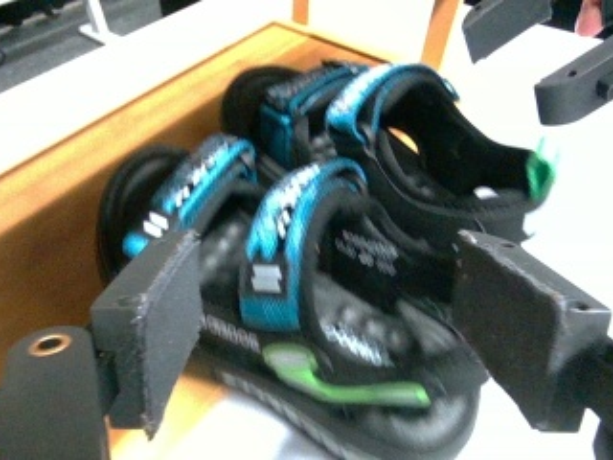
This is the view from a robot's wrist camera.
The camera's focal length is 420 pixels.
Distance from camera to pixel <525, 119> minus distance to pixel <384, 355>: what is it? Report lengths in millimeters. 181
What's nearer the camera in this picture, pixel <552, 271> or pixel <18, 294>? pixel <552, 271>
Say which is more distant from the camera: pixel <539, 173> or pixel <117, 102>. pixel <117, 102>
Tell me the distance between the camera and pixel <236, 81>. Report lengths in millimeters. 235
Determine the distance from pixel <539, 173> to pixel <236, 81>. Report lengths in millimeters. 162
